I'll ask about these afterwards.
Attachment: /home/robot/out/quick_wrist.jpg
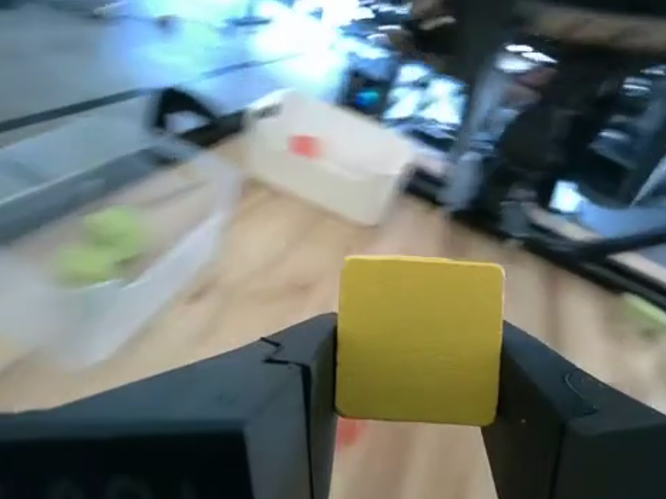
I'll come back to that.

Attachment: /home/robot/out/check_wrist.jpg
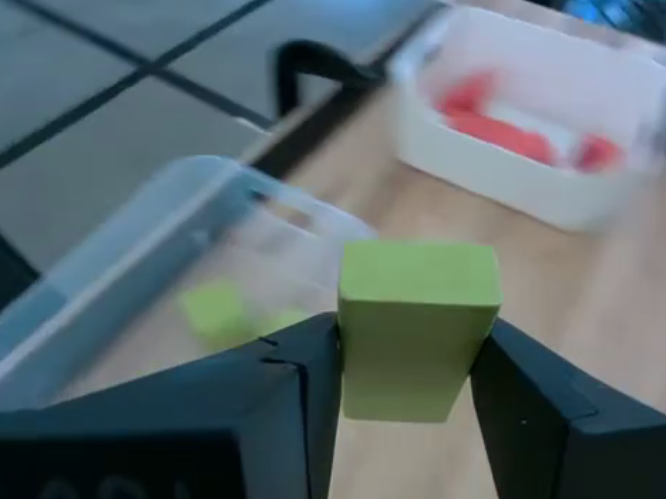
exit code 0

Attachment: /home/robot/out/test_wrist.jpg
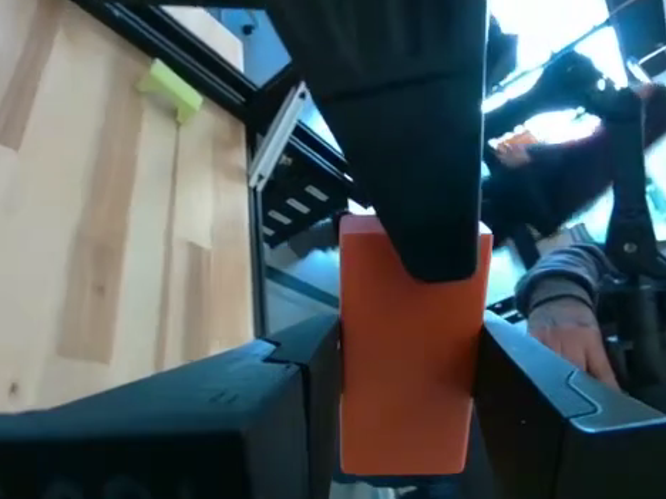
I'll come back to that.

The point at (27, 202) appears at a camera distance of 35.1 cm.
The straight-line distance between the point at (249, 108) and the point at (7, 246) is 37.0 cm.
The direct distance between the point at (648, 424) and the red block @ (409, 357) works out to 5.6 cm.
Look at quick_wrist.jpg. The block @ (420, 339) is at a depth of 7.8 cm.
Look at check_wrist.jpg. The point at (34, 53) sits 206.5 cm from the camera.
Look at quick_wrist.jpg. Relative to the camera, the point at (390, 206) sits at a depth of 62.9 cm.
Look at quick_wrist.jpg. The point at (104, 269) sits 34.1 cm from the camera.
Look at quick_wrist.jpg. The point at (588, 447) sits 5.5 cm from the camera.
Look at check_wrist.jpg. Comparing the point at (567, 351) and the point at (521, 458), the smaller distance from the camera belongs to the point at (521, 458).
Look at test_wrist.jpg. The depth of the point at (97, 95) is 45.2 cm.
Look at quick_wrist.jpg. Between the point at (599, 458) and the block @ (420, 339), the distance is 3.2 cm.
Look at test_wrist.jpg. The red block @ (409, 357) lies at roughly 9.9 cm from the camera.
